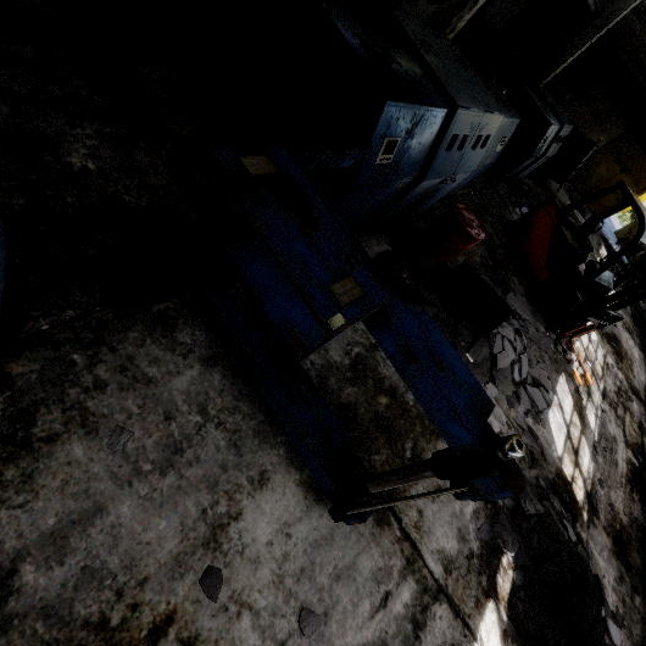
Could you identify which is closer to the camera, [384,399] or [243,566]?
[243,566]

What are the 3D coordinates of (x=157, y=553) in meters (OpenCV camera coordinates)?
(-1.01, 1.41, 2.47)

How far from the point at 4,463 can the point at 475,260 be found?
7.24 metres

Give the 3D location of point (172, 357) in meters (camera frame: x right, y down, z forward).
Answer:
(-1.15, 0.26, 3.04)

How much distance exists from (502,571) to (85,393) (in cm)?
439

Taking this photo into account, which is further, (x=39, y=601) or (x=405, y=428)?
(x=405, y=428)

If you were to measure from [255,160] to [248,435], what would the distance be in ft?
6.87

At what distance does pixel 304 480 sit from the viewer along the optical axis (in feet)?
10.7

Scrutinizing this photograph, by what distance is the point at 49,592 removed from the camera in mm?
2126

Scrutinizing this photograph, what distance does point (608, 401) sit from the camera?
8379mm

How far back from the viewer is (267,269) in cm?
180

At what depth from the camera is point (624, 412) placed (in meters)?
8.69

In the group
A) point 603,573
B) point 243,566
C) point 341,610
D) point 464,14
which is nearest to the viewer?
point 243,566

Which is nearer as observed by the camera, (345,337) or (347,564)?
(347,564)

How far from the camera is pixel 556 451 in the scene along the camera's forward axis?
6.02m

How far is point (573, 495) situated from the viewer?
18.9ft

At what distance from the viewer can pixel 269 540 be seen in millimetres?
2901

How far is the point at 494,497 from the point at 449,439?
40cm

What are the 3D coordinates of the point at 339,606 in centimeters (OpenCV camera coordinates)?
(13, 212, 300)

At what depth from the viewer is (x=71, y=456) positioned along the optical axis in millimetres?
2416

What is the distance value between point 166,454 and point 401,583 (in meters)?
2.30

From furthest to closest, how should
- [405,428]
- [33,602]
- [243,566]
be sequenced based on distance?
1. [405,428]
2. [243,566]
3. [33,602]

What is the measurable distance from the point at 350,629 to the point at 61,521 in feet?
7.08
